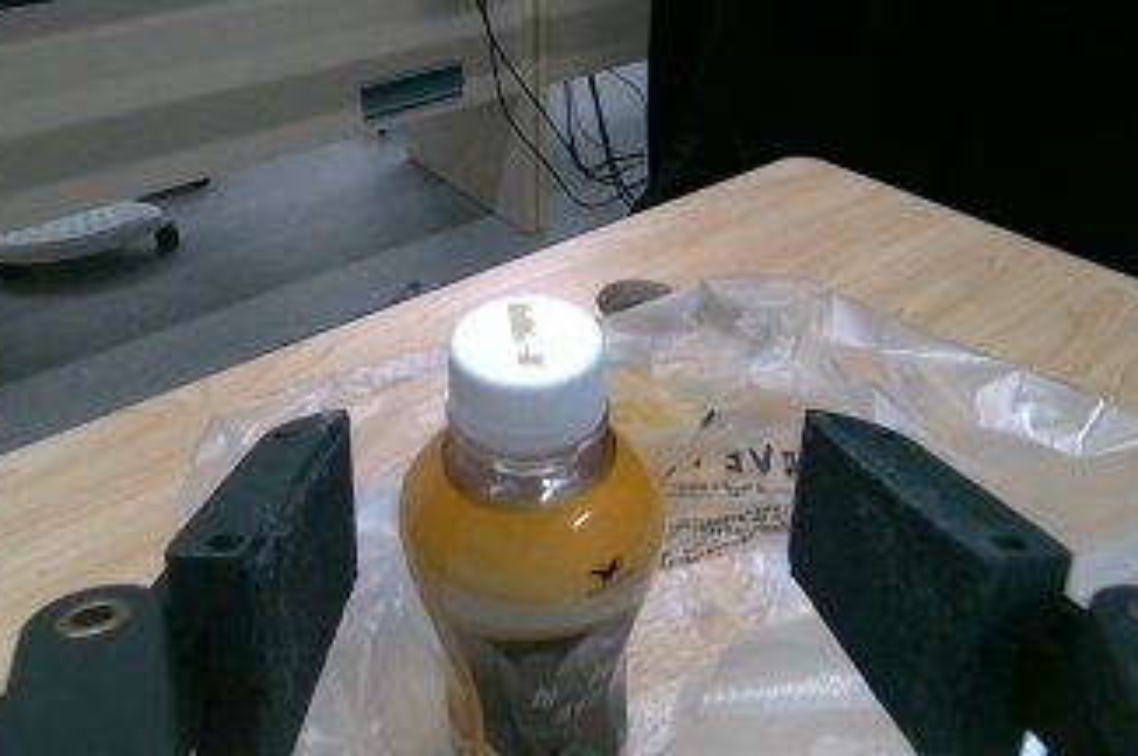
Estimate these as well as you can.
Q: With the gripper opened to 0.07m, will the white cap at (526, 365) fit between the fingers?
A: Yes.
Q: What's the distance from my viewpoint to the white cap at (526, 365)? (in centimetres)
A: 13.5cm.
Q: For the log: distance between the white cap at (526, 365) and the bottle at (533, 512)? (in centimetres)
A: 3.0cm.
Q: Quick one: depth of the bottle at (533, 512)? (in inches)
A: 5.8in.
